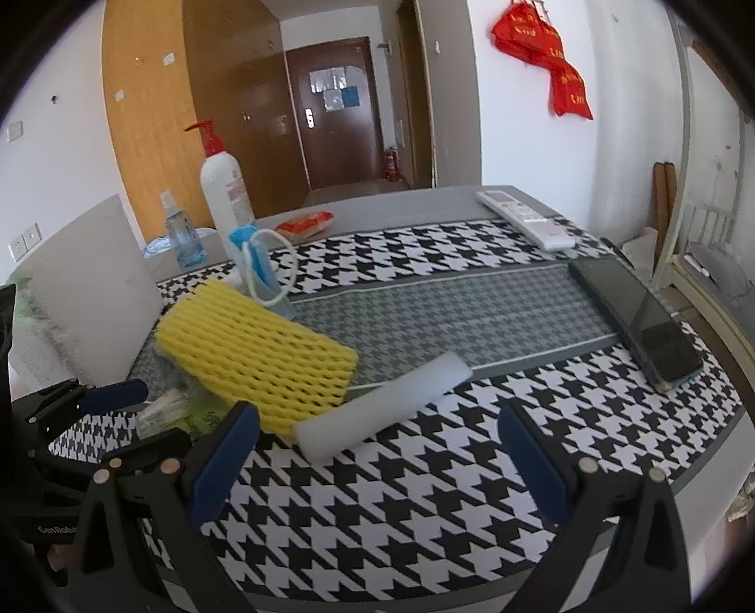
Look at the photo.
Q1. Listing the white foam stick @ (382, 405) and the remote @ (524, 219) by position from left to right, someone accidentally reversed the order. Which ended up first, the white foam stick @ (382, 405) or the remote @ (524, 219)?
A1. The remote

Q2. To slide the white foam stick @ (382, 405) until it touches the remote @ (524, 219), which way, left or right, must the white foam stick @ (382, 405) be pushed as seen in the image?
A2. Right

Q3. Would the lens need a longer focus distance for the white foam stick @ (382, 405) than for the remote @ (524, 219)?
A3. No

Q4. Is the sign of range_to(the remote @ (524, 219)) minus range_to(the white foam stick @ (382, 405)) negative or positive?
A4. Positive

